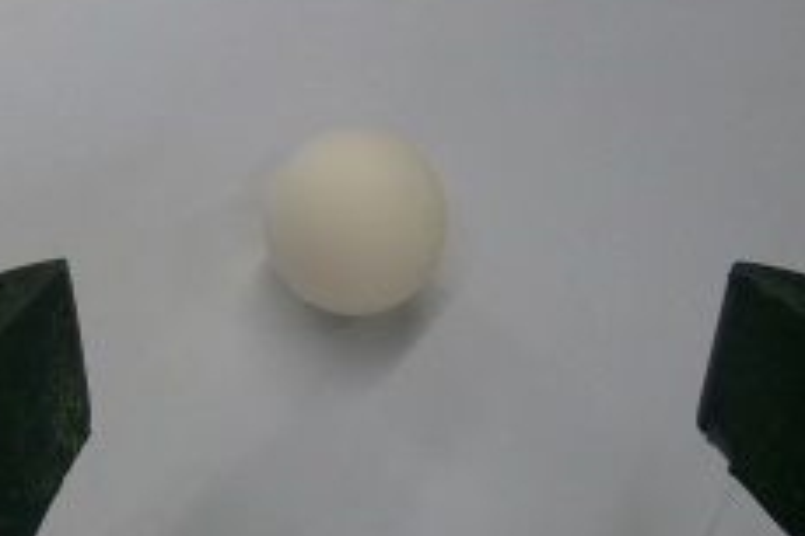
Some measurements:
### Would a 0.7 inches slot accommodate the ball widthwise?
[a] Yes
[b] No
[b] No

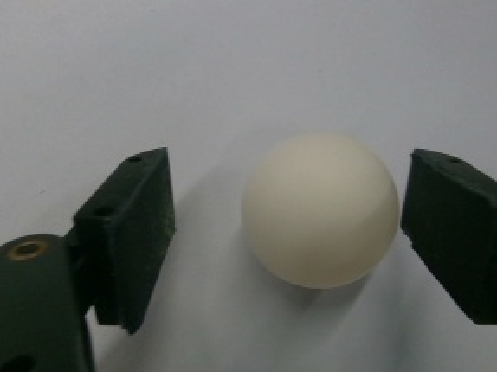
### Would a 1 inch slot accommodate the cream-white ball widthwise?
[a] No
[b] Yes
[a] No

